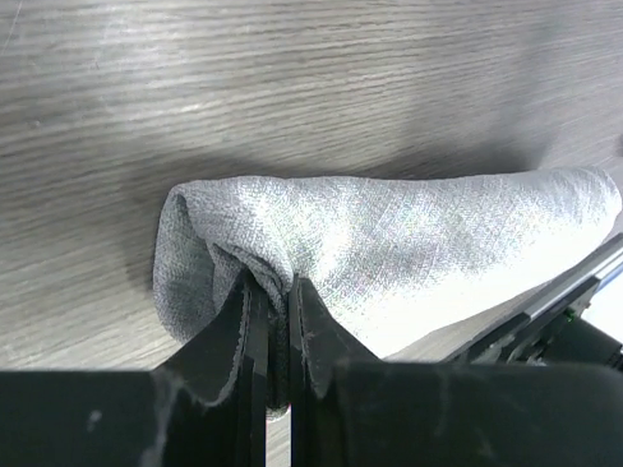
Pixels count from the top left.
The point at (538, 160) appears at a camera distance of 292mm.
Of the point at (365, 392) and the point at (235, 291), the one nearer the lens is the point at (365, 392).
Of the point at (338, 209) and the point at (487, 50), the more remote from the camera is the point at (487, 50).
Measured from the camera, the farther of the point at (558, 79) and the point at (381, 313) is the point at (558, 79).
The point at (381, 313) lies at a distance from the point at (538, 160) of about 178mm.
